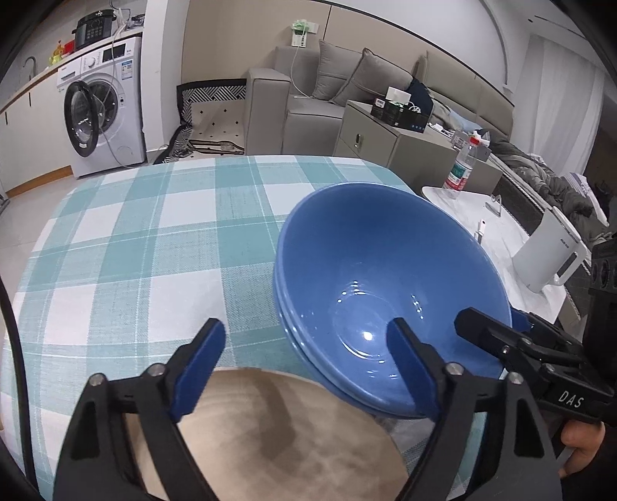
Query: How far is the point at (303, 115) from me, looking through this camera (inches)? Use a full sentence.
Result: The point at (303, 115) is at a depth of 40.6 inches.
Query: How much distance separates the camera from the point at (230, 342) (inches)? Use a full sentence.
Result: The point at (230, 342) is at a depth of 7.1 inches.
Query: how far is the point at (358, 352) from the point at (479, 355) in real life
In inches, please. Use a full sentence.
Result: The distance of the point at (479, 355) from the point at (358, 352) is about 3.6 inches.
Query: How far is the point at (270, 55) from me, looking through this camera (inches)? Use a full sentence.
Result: Seen from the camera, the point at (270, 55) lies at a depth of 49.4 inches.
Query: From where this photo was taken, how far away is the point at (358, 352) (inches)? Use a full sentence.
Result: The point at (358, 352) has a depth from the camera of 6.6 inches.
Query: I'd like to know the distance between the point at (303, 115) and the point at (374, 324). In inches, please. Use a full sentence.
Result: A string stretched from the point at (303, 115) to the point at (374, 324) would measure 44.8 inches.
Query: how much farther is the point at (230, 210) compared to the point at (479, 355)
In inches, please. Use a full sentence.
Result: The range offset of the point at (230, 210) beyond the point at (479, 355) is 6.9 inches.
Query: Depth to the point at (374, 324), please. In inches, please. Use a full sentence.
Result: Looking through the camera, the point at (374, 324) is about 7.4 inches away.
